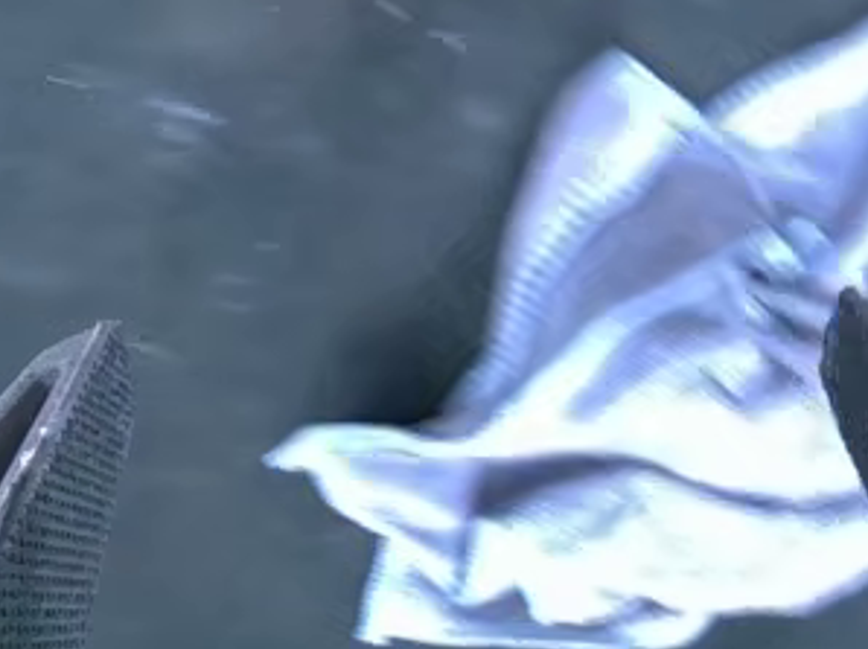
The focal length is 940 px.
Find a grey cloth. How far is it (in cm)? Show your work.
Pixel: (624, 502)
Endpoints: (609, 57), (821, 602)
Size in pixels = sqrt((821 - 609)**2 + (602 - 57)**2) = 585 px
Physical size ~ 13.7 cm
Distance from the camera = focal length * physical size / size in pixels = 940 * 13.7 / 585 = 22.0 cm
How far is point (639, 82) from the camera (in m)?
0.204
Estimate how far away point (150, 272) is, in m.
0.222
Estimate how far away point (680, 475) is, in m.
0.220
